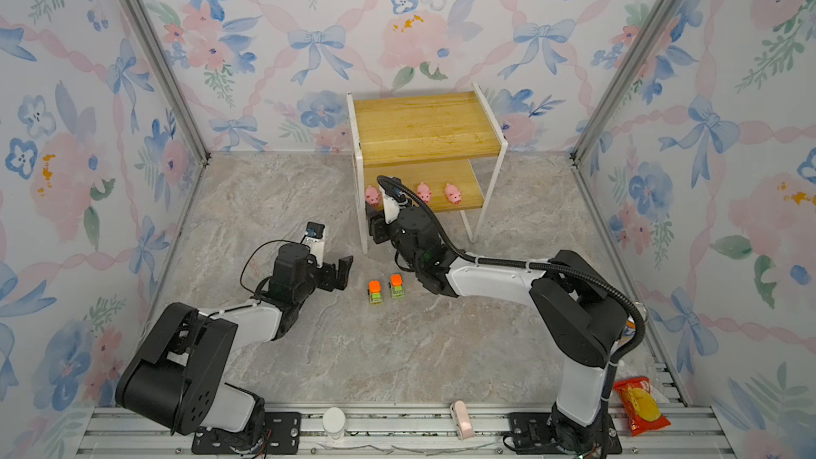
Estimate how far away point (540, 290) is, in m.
0.502
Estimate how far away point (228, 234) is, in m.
1.047
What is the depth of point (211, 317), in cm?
50.2
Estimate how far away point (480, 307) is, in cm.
91.8
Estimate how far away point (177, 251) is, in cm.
106.1
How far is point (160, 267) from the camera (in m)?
1.038
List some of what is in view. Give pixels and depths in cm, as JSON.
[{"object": "pink toy pig", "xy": [453, 193], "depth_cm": 89.4}, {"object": "white frame wooden shelf", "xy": [451, 146], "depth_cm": 78.2}]
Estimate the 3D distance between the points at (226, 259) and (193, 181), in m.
0.354
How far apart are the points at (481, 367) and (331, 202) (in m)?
0.562
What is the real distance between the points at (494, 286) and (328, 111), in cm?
72.9
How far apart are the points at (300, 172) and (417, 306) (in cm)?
52.4
